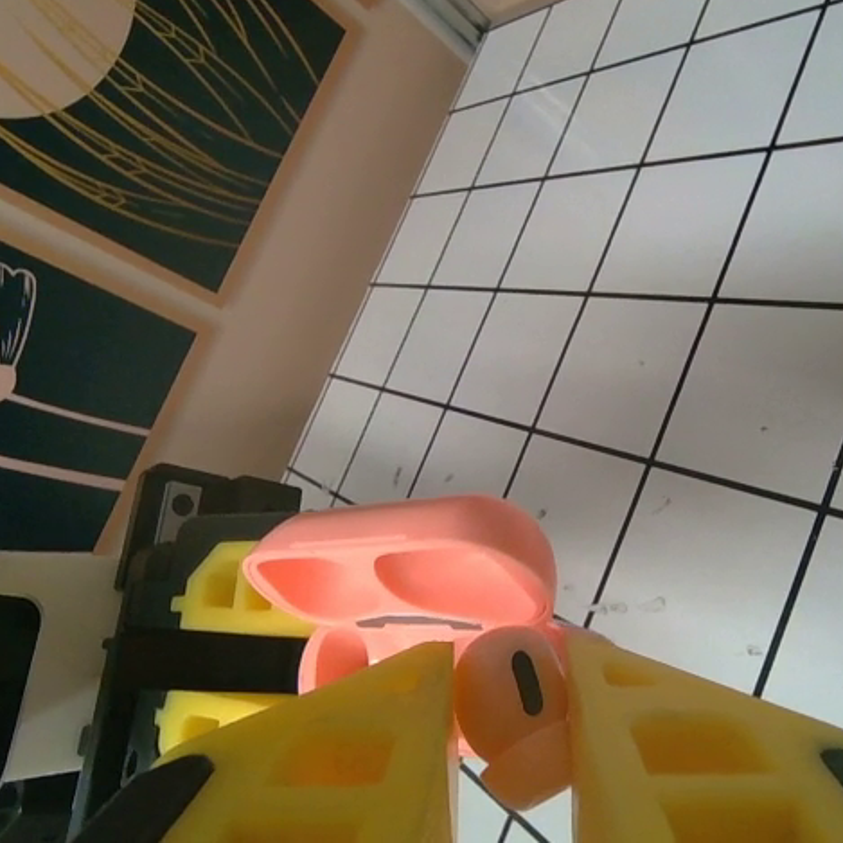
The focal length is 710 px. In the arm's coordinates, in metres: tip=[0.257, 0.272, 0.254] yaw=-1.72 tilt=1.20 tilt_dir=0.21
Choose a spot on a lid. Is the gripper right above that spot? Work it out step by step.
Lid: pixel (453, 559)
Spot straight below the gripper: (511, 681)
Error right in the image ≈ -0.009 m
Error up in the image ≈ 0.019 m
Image right, in the arm's axes = (cos(yaw), sin(yaw)) = (cos(-1.72), sin(-1.72)) = (-0.149, -0.989)
Image up, in the arm's axes = (-sin(yaw), cos(yaw)) = (0.989, -0.149)
Move = error right * image right + error up * image up = -0.009 * (-0.149, -0.989) + 0.019 * (0.989, -0.149) = (0.020, 0.006) m
Goal = tip + move = (0.257, 0.272) + (0.020, 0.006) = (0.277, 0.278) m
Distance to move = sqrt(0.020^2 + 0.006^2) = 0.021 m
Lined up (within 0.02 m)? 0.021 >= 0.02, so no
